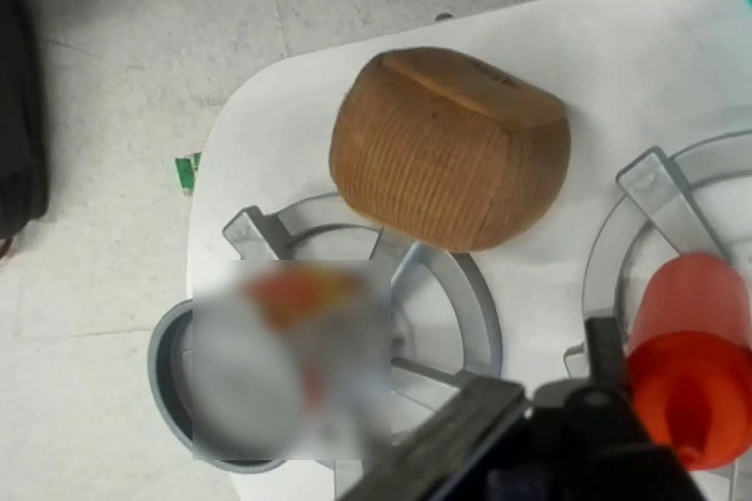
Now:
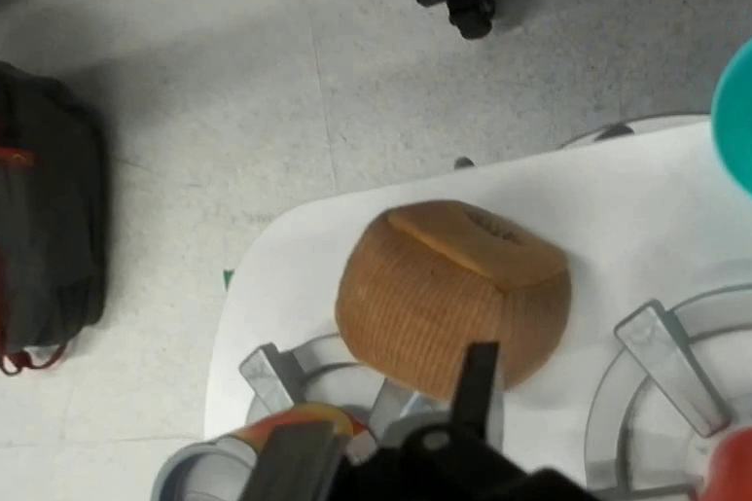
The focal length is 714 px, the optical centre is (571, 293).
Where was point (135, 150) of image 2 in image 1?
[65, 29]
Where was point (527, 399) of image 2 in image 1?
[524, 253]
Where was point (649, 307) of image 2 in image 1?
[652, 154]
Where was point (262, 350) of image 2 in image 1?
[246, 213]
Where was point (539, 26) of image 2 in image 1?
out of view
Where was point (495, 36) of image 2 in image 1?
out of view
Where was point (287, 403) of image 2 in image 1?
[276, 263]
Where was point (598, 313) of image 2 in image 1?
[597, 164]
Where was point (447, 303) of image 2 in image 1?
[451, 143]
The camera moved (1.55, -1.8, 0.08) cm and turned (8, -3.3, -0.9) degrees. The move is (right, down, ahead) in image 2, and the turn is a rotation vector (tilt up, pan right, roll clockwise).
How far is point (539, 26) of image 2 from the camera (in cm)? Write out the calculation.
In image 1: out of view, so can't triangulate
Depth by eye ≈ 74.1 cm
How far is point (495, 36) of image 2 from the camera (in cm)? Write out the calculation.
In image 1: out of view, so can't triangulate
Depth by eye ≈ 76.0 cm
